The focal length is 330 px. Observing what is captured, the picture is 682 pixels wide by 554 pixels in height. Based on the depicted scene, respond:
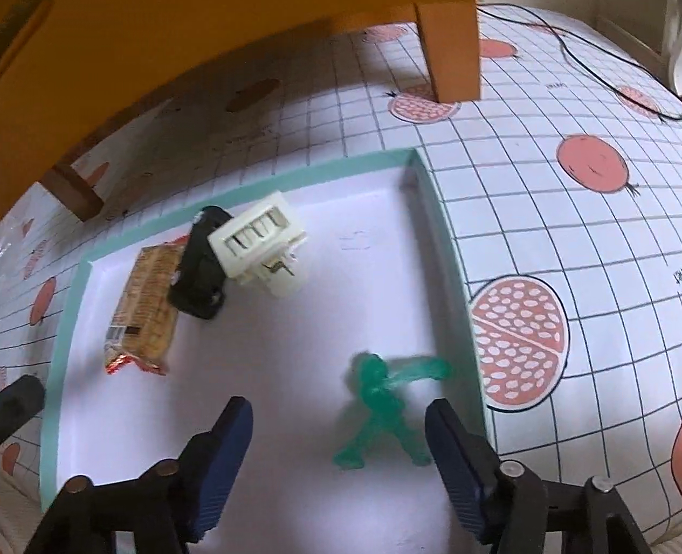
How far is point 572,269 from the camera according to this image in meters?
0.149

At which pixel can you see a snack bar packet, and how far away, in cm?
(147,302), 18.5 cm

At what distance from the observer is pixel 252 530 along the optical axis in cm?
12.3

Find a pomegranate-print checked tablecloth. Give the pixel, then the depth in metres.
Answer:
(600, 269), 0.144 metres

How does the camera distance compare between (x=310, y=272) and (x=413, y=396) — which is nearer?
(x=413, y=396)

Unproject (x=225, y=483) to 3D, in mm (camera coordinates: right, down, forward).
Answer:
(-33, 58, 76)

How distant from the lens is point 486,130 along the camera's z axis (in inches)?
8.53

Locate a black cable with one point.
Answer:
(600, 75)

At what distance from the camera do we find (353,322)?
0.165 meters

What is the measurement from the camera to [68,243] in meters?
0.317

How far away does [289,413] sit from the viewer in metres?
0.150

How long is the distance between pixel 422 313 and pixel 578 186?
144 mm

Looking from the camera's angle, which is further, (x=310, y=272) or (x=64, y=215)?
(x=64, y=215)

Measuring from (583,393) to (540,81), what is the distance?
28.8cm

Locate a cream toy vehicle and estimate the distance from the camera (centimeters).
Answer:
(260, 248), 17.5 centimeters

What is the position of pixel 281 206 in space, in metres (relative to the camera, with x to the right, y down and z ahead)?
(-0.033, -0.039, 0.179)

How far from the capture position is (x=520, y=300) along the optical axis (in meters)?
0.149

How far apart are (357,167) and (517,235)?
0.331 feet

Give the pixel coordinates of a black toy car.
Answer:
(198, 275)

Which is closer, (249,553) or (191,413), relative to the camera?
(249,553)

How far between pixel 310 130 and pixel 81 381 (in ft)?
0.928

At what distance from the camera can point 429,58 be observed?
20.9 centimetres
